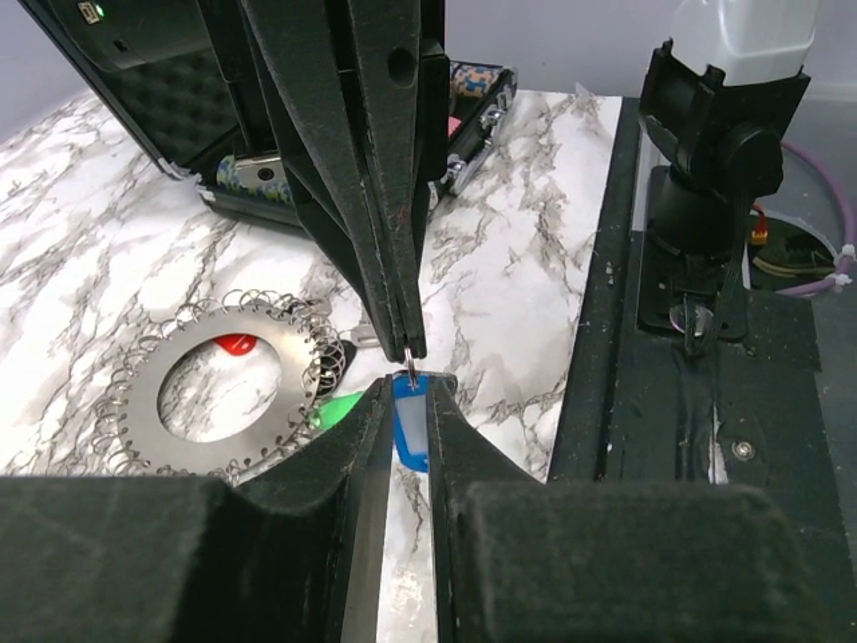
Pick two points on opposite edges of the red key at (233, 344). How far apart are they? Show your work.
Actual size ≈ 2.9 cm
Opposite edges: (217, 344), (256, 344)
Apparent size = 256 - 217 = 39 px
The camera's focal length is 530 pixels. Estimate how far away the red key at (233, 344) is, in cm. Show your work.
Depth = focal length * actual size / apparent size = 530 * 2.9 / 39 = 39.4 cm
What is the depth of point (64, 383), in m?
0.377
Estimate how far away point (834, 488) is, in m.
0.283
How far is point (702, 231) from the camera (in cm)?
37.4
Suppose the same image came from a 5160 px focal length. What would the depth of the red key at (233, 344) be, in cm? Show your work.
Depth = focal length * actual size / apparent size = 5160 * 2.9 / 39 = 383.7 cm
